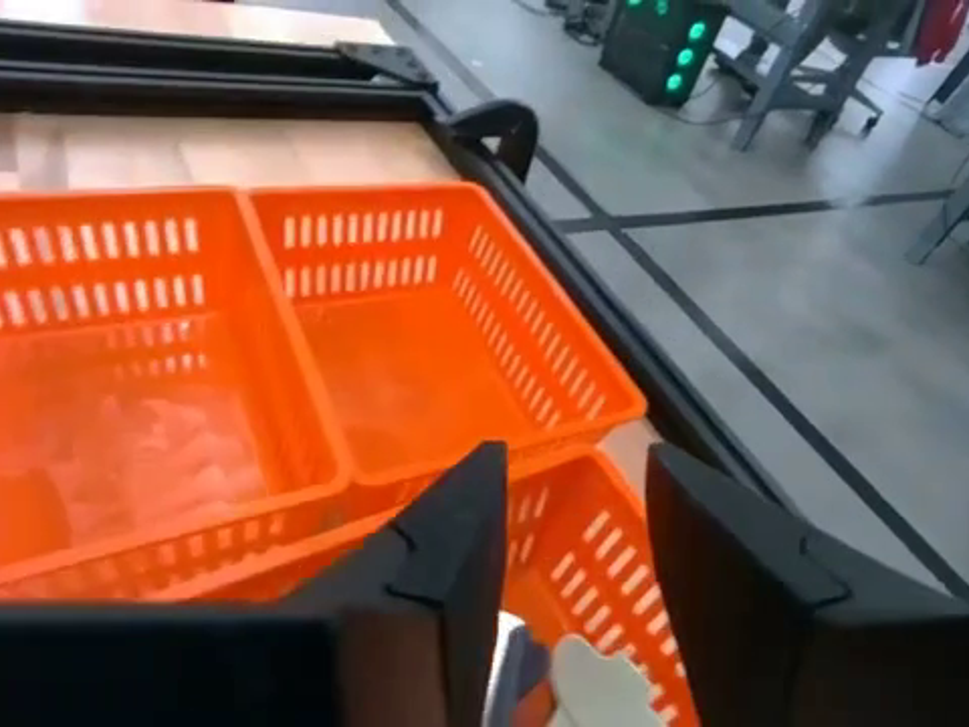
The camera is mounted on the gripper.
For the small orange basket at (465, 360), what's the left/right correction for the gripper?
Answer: Left: 4cm.
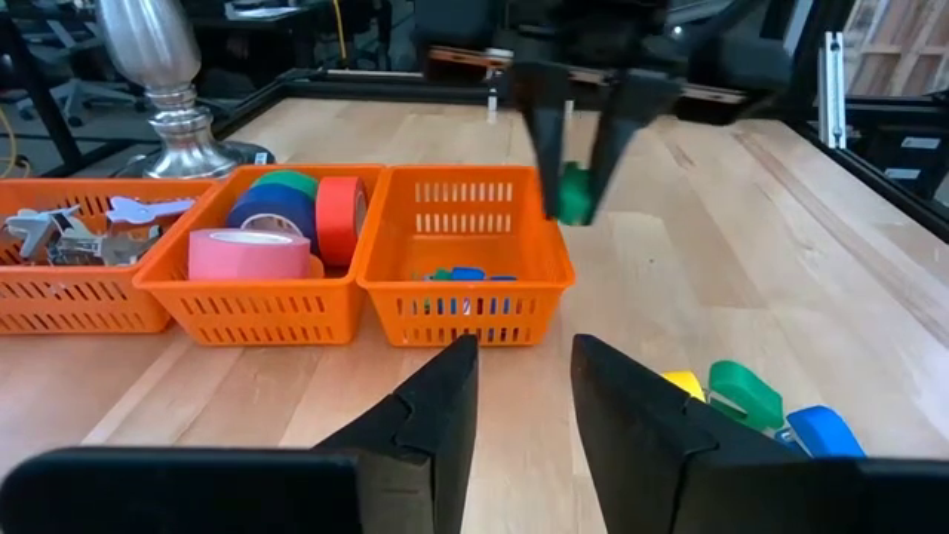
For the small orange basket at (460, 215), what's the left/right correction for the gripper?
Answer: Left: 3cm.
